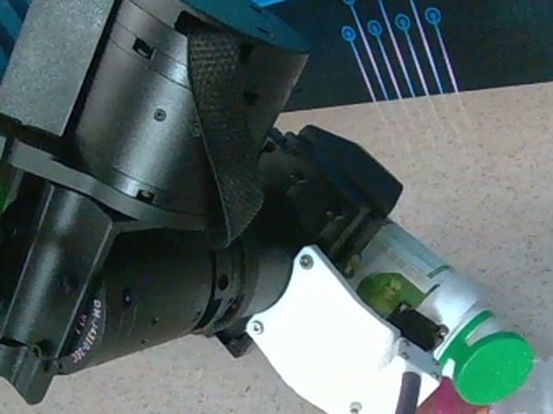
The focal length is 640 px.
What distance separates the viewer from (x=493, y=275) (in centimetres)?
43.0

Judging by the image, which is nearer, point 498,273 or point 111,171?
point 111,171

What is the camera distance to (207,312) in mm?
232

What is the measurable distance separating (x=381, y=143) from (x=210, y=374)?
31.1 centimetres

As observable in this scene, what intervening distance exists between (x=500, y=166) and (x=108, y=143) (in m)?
0.429

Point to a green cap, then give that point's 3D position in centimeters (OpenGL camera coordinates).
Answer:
(492, 367), at (9.7, -7.2, -27.6)

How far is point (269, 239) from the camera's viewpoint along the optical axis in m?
0.246

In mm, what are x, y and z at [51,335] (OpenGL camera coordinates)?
(-67, -39, -191)

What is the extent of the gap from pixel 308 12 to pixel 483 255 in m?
0.406

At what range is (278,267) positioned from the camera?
0.248 meters

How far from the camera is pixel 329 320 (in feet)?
0.830

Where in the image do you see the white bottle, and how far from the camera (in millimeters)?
(428,293), 279 millimeters

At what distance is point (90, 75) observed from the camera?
0.575 feet

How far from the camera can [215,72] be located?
0.554 feet

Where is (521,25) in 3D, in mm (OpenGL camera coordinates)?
(228, 169, -598)

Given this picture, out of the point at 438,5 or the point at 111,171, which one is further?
the point at 438,5

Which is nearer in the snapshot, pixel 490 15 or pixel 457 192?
pixel 457 192

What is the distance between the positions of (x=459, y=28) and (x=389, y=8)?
3.10 inches

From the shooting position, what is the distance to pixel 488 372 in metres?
0.277
